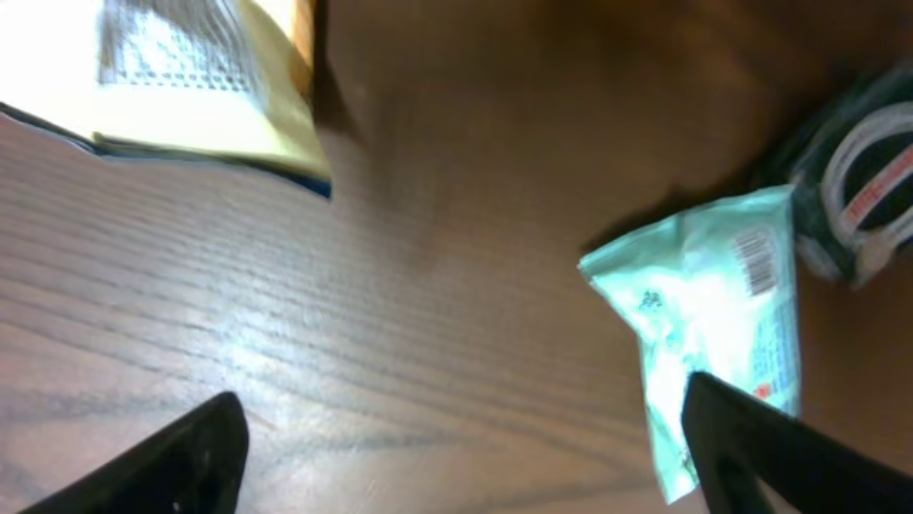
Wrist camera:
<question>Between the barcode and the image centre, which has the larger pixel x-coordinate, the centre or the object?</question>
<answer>the object</answer>
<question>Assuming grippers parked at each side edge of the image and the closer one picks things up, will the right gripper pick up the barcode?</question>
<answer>yes</answer>
